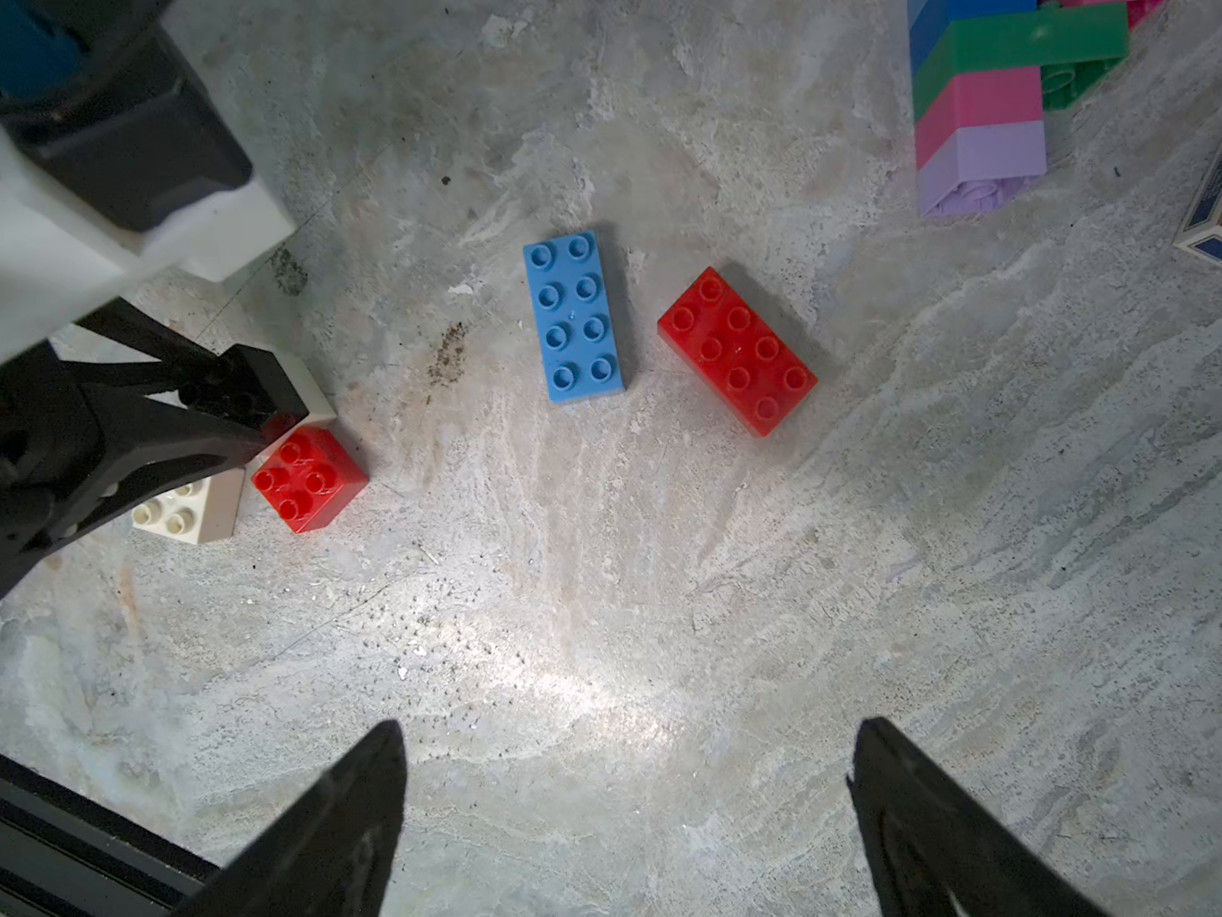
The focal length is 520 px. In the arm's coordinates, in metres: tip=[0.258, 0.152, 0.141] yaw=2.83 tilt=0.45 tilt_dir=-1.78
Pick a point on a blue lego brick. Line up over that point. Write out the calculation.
Blue lego brick: pixel (564, 265)
Spot straight below the gripper: (639, 569)
Offset right in the picture: about -0.032 m
Offset up in the picture: about 0.122 m
Picture right, in the arm's axes = (cos(yaw), sin(yaw)) = (cos(2.83), sin(2.83)) = (-0.952, 0.307)
Picture up, in the arm's axes = (-sin(yaw), cos(yaw)) = (-0.307, -0.952)
Move = offset right * picture right + offset up * picture up = -0.032 * (-0.952, 0.307) + 0.122 * (-0.307, -0.952) = (-0.007, -0.126) m
Target = tip + move = (0.258, 0.152) + (-0.007, -0.126) = (0.251, 0.026) m
Length of the move = sqrt((-0.007)^2 + (-0.126)^2) = 0.126 m
Lined up before moving (within 0.02 m)? 0.126 >= 0.02, so no
